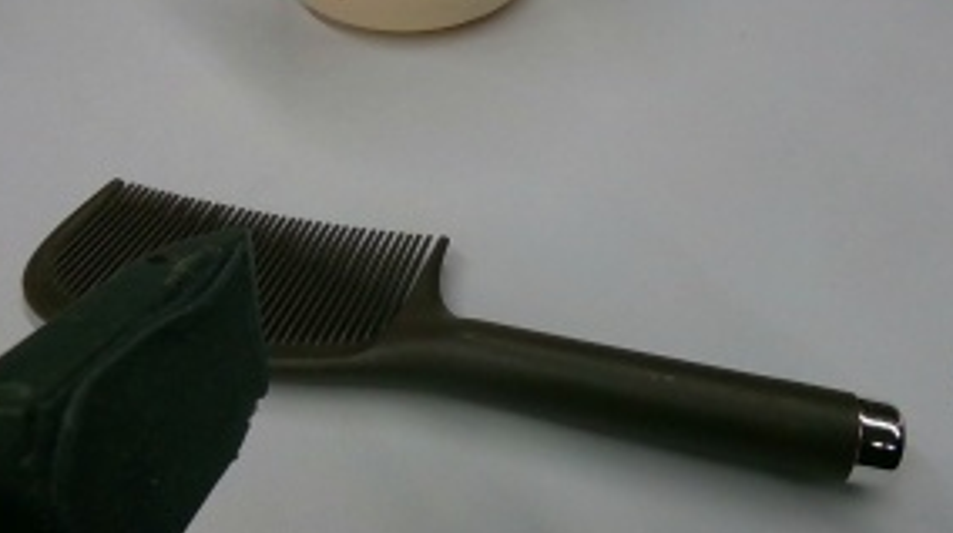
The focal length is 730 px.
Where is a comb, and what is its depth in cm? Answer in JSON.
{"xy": [397, 320], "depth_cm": 17.1}
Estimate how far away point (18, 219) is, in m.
0.203
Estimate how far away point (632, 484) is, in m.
0.159
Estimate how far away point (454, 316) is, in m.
0.172
